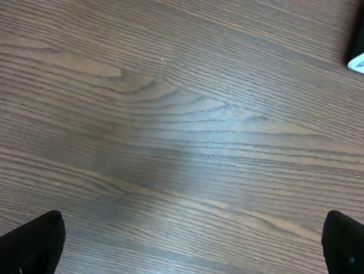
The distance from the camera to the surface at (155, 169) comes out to 0.297 m.
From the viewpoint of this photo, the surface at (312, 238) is 0.319 m away.
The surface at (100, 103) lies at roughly 0.290 m from the camera.
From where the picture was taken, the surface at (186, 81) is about 0.299 m away.
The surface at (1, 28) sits 0.278 m from the camera.
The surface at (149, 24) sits 0.294 m from the camera.
